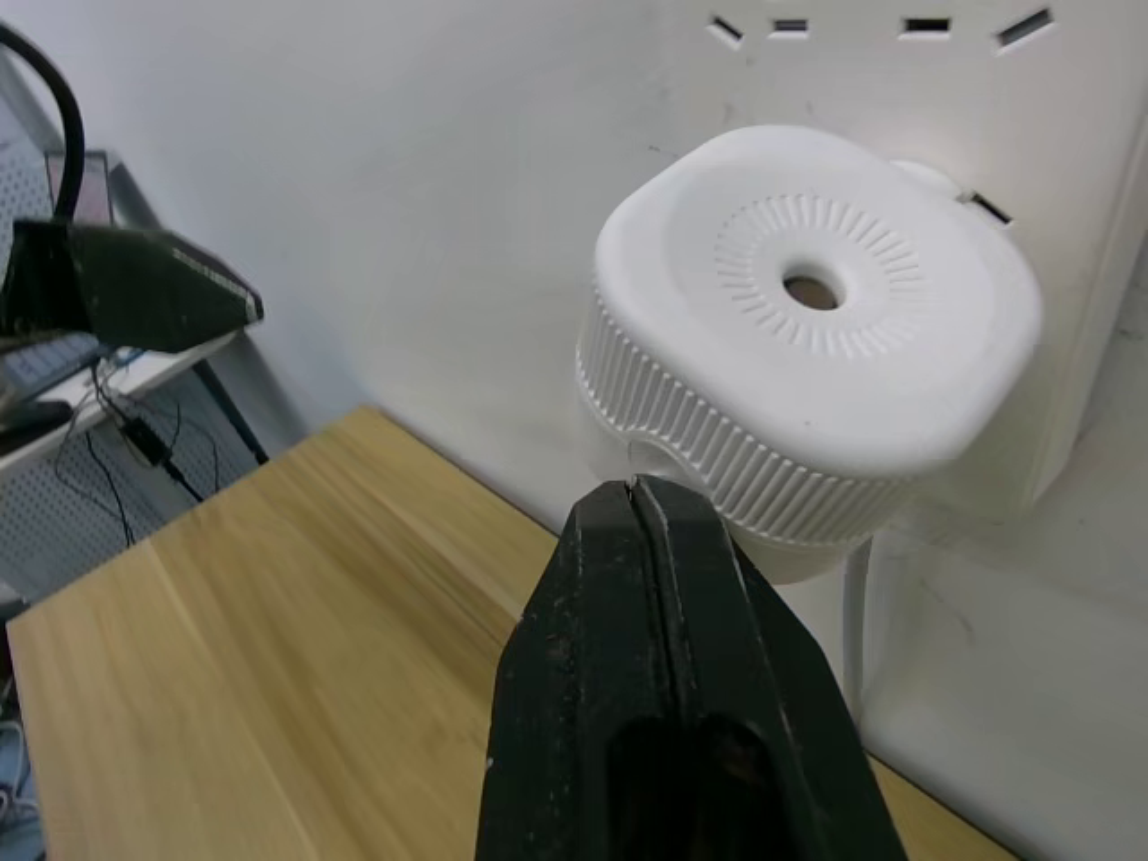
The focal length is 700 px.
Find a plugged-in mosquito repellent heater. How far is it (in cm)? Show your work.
Position in the image: (811, 327)
Endpoints: (604, 226), (969, 445)
Size in pixels = √((969 - 604)² + (445 - 226)²) = 426 px
True size ≈ 5.5 cm
Distance from the camera = focal length × true size / size in pixels = 700 × 5.5 / 426 = 9.0 cm
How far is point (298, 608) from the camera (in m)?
0.42
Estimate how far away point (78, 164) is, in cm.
18.1
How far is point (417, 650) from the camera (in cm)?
37.5
